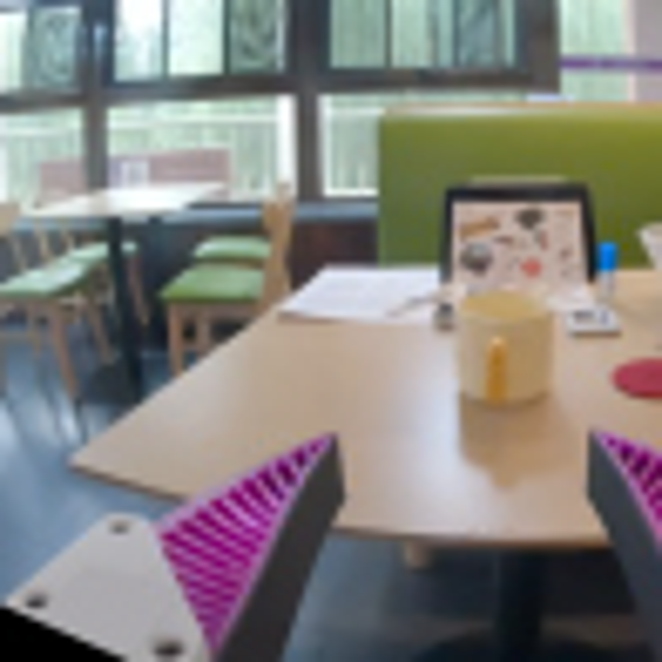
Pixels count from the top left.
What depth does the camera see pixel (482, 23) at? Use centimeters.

280 cm

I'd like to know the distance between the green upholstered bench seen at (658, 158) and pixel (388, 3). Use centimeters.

212 cm

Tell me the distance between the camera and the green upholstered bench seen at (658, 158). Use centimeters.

131 cm

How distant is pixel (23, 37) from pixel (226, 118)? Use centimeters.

156 cm

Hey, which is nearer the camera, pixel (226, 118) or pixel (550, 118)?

Pixel (550, 118)

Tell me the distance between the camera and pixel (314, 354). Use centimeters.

68 cm

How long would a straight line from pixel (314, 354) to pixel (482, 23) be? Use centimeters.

283 cm

